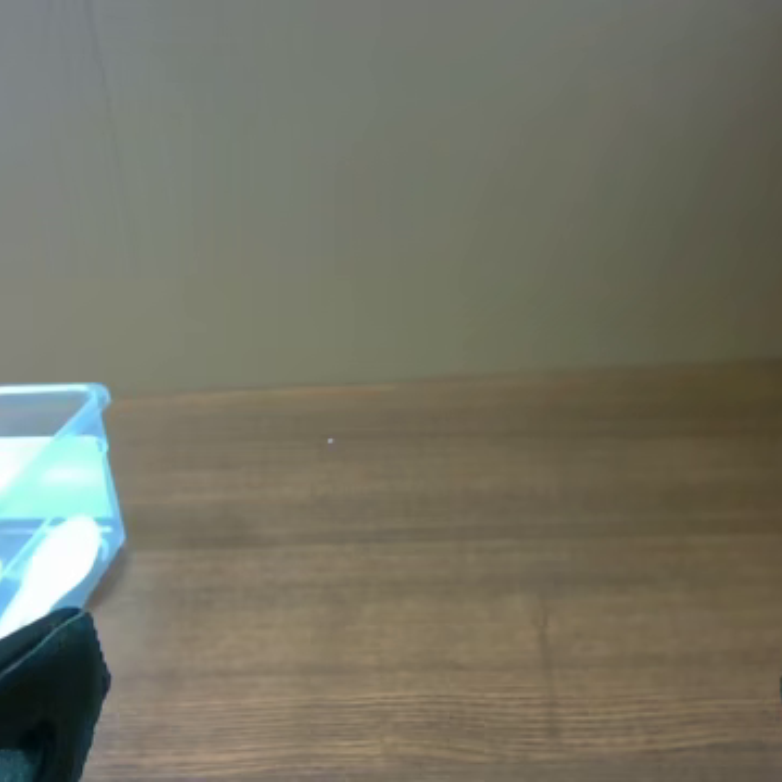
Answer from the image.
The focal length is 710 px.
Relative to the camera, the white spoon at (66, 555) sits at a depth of 39.9 centimeters.
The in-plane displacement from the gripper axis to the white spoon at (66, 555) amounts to 21.6 centimeters to the left and 18.1 centimeters down.
